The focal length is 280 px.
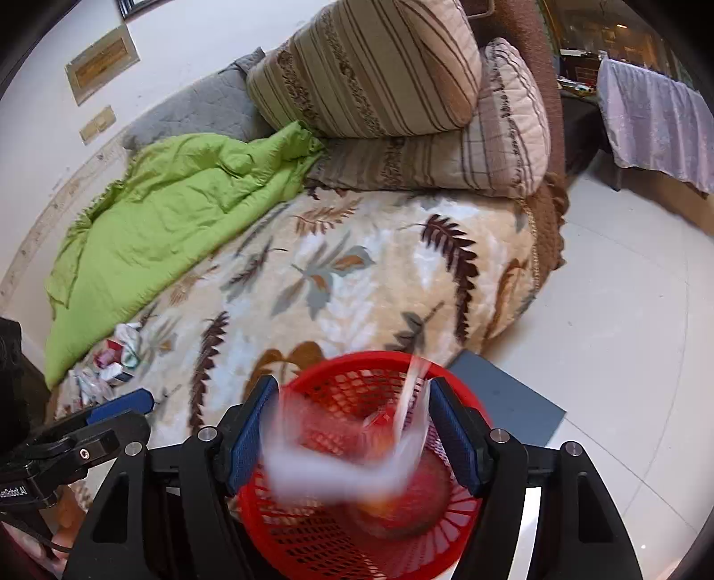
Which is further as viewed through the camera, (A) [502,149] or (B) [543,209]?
(B) [543,209]

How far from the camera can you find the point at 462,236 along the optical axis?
337 millimetres

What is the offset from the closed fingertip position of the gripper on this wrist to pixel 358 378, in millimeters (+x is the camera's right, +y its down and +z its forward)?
(5, 29, 125)

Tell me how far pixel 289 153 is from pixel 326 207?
256 mm

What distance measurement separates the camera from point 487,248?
12.90 inches

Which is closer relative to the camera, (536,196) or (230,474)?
(230,474)

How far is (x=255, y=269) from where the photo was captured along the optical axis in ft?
1.544

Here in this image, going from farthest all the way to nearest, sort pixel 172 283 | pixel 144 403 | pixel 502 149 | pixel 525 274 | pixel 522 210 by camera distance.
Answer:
pixel 172 283 > pixel 525 274 > pixel 522 210 > pixel 502 149 > pixel 144 403

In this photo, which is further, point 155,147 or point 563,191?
point 155,147

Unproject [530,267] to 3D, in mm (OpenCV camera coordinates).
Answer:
(306, -70, 394)

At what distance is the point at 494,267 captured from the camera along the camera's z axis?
339 millimetres

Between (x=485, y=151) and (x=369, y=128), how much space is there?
292 mm

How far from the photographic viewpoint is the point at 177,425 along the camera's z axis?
0.270m

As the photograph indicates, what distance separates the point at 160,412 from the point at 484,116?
2.057 feet

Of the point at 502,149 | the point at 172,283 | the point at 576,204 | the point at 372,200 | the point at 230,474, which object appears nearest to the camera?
the point at 230,474

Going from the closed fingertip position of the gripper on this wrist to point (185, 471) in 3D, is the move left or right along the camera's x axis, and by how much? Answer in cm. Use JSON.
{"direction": "left", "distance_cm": 4.7}

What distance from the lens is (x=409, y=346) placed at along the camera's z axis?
0.969 ft

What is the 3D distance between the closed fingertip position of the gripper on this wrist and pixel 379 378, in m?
0.127

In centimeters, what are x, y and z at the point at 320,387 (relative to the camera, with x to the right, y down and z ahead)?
(-3.0, 7.5, 25.6)

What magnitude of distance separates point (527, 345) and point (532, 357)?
41mm

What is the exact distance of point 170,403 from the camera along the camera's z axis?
0.978 feet

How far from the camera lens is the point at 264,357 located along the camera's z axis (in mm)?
303

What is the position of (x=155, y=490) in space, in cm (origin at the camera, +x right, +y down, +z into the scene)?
(-6.2, 5.7, 5.5)

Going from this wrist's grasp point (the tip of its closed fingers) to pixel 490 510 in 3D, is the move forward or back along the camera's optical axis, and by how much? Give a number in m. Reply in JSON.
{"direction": "back", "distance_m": 0.083}

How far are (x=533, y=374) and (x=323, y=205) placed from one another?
2.114 feet

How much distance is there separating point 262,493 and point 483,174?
1.533 feet

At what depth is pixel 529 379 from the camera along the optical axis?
0.555 metres
